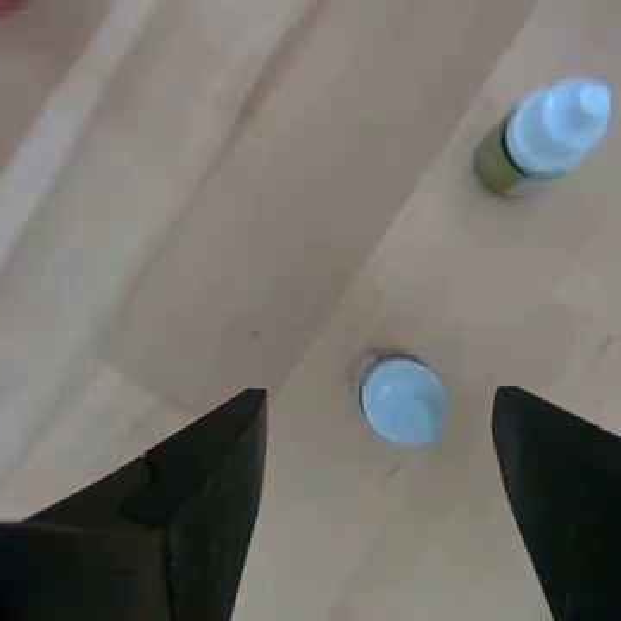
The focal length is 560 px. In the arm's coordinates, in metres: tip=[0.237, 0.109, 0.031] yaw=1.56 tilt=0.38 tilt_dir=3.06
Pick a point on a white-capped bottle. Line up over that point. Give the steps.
White-capped bottle: at (401, 399)
Going straight down, the gripper lands at: (381, 406)
Gap right in the picture ≈ 0.004 m
Gap up in the picture ≈ 0.002 m
Picture right, in the arm's axes = (cos(yaw), sin(yaw)) = (cos(1.56), sin(1.56)) = (0.011, 1.000)
Picture up, in the arm's axes = (-sin(yaw), cos(yaw)) = (-1.000, 0.011)
Move = gap right × picture right + gap up × picture up = 0.004 × (0.011, 1.000) + 0.002 × (-1.000, 0.011) = (-0.002, 0.004) m
Target = tip + move = (0.237, 0.109) + (-0.002, 0.004) = (0.235, 0.113) m
Length of the move = √((-0.002)² + 0.004²) = 0.004 m
Lined up before the move (within 0.02 m)? 0.004 < 0.02, so yes
